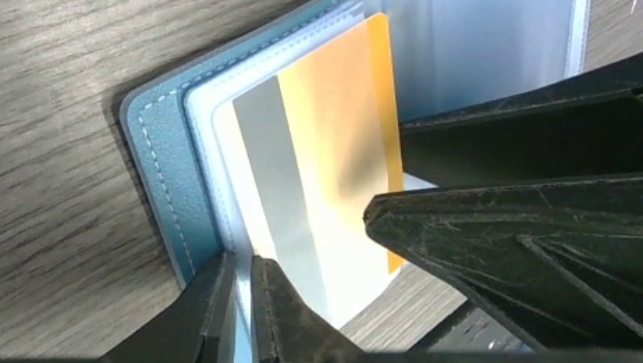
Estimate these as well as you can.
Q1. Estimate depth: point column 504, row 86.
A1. It's roughly 0.19 metres from the lens.

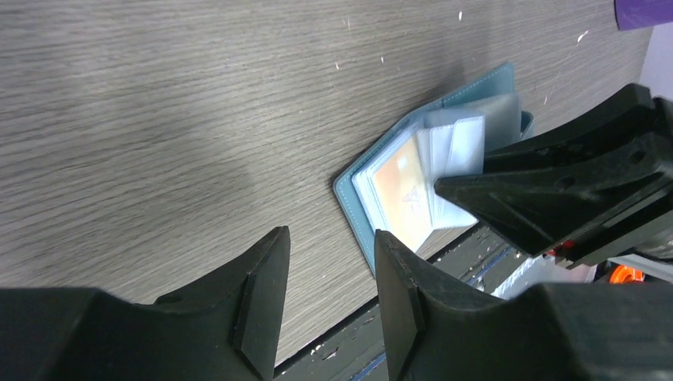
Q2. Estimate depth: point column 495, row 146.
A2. It's roughly 0.24 metres from the lens.

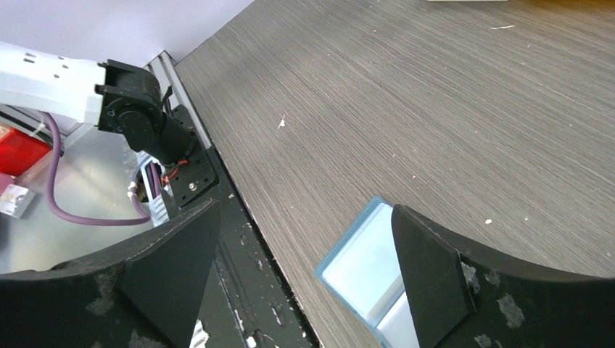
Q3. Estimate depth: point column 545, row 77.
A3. It's roughly 0.32 metres from the lens.

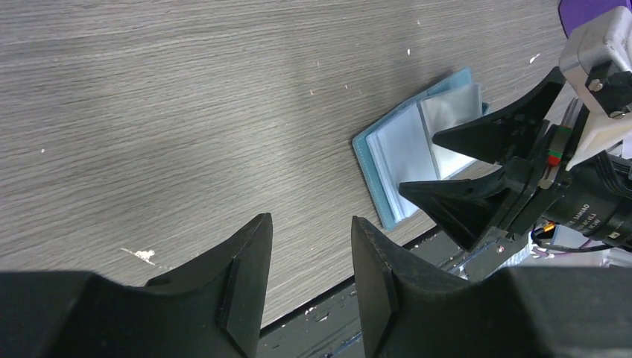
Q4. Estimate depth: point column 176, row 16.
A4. It's roughly 0.20 metres from the lens.

